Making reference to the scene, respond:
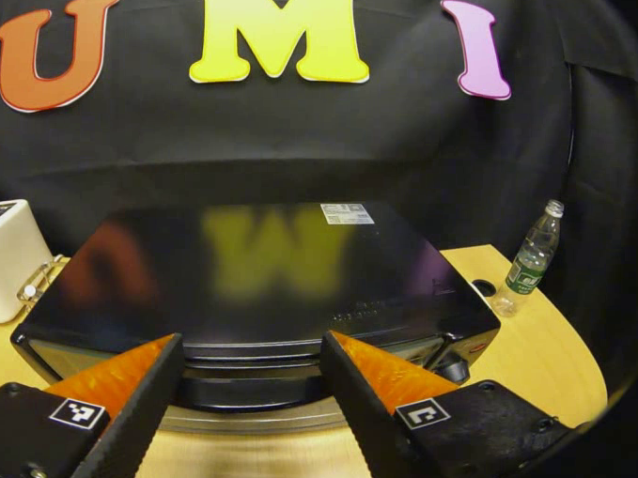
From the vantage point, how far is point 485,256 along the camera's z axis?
55.7cm

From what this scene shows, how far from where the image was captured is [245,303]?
0.534 feet

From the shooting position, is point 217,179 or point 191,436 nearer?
point 191,436

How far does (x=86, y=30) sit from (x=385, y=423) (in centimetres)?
67.2

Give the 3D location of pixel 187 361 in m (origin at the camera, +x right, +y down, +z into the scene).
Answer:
(-0.061, 0.070, 0.126)

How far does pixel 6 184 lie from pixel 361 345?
0.713m

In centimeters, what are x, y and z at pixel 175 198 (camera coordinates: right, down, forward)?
(-25.6, -8.1, 48.9)

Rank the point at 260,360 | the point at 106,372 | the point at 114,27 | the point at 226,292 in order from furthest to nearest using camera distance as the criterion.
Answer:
the point at 114,27
the point at 226,292
the point at 260,360
the point at 106,372

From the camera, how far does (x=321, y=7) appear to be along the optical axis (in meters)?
0.398

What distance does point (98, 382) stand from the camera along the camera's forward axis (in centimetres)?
7.6

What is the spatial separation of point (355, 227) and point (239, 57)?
40.4 centimetres

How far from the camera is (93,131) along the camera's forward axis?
0.386 m

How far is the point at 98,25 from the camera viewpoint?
0.285 metres

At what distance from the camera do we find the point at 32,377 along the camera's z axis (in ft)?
0.651

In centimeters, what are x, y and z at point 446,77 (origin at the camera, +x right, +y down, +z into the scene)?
(28.6, -36.1, 49.7)

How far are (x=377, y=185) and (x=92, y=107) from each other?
0.563 metres

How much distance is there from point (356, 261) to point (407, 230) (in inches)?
2.96

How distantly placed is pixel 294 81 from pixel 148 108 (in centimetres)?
26.1

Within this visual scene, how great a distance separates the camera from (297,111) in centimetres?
47.5

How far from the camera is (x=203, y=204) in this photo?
506 mm

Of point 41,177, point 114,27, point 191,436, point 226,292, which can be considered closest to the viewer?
point 226,292

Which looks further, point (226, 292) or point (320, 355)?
point (226, 292)

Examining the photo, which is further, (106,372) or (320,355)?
(320,355)
